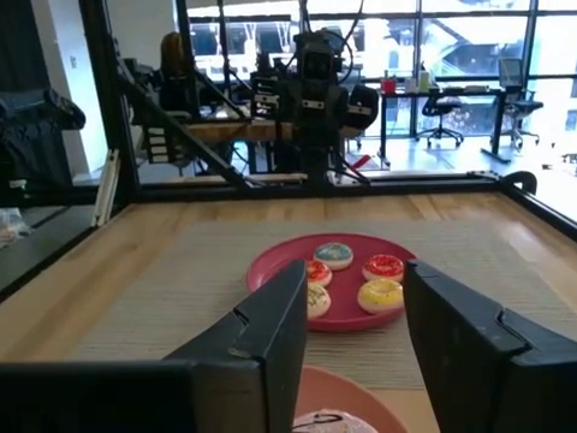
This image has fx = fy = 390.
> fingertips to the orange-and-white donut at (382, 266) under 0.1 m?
no
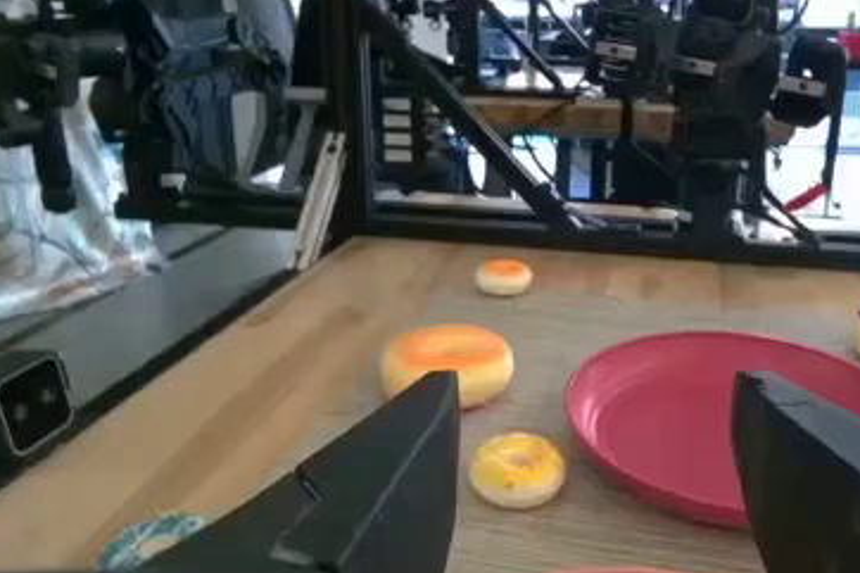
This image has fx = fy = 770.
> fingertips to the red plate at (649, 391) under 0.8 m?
yes
